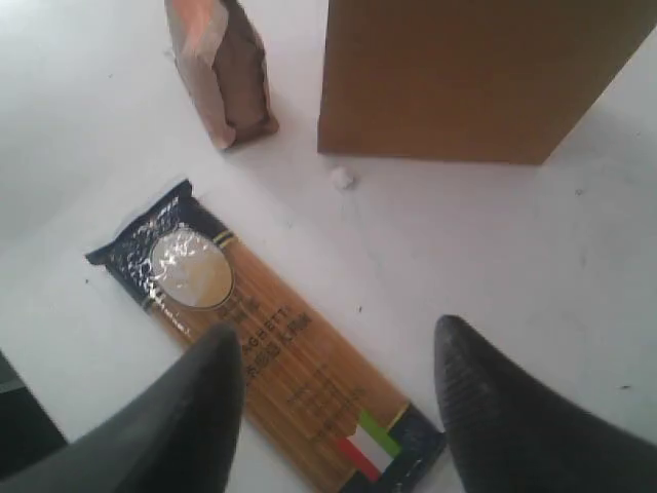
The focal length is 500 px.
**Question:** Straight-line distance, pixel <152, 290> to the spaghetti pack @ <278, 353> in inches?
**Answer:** roughly 4.3 in

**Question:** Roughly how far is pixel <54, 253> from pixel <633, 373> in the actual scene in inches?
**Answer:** I'd say 18.4 in.

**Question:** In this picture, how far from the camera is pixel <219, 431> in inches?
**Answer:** About 4.0 in.

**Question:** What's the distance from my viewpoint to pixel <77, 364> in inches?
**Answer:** Depth: 15.0 in.

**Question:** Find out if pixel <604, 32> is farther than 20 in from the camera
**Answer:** No

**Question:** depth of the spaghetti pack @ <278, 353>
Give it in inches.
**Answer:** It's about 14.4 in away.

